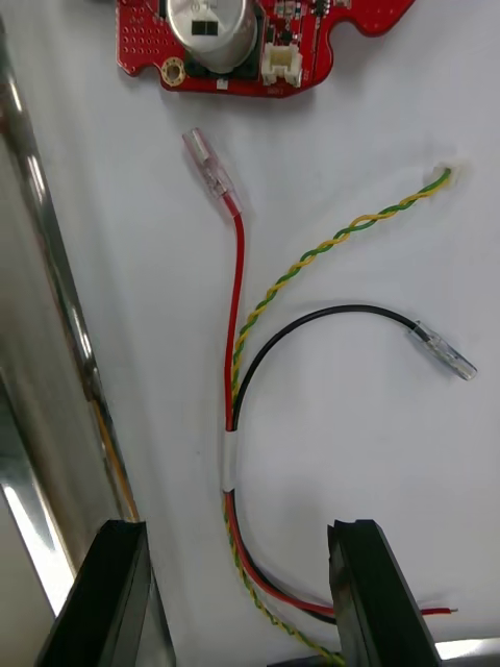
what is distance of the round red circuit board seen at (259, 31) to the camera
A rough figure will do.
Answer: 9 centimeters.
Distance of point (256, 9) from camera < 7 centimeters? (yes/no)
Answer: No.
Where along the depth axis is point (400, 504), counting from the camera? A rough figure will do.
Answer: 14 centimeters.
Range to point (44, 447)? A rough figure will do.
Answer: 11 centimeters.
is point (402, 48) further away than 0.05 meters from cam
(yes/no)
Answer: Yes.
